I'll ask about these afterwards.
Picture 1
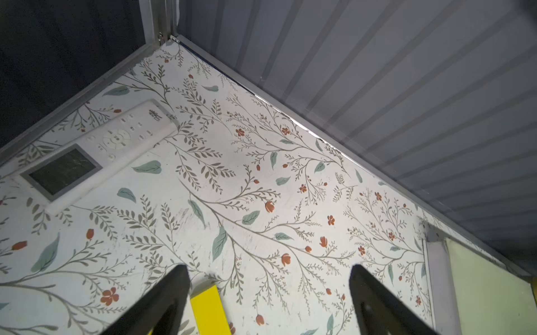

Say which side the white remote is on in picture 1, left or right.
left
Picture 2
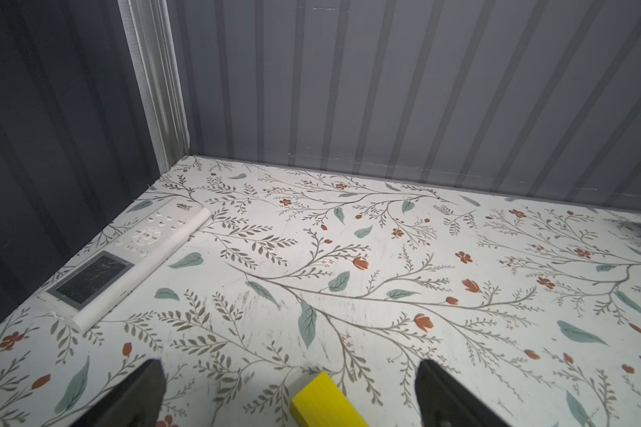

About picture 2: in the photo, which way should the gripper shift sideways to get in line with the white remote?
left
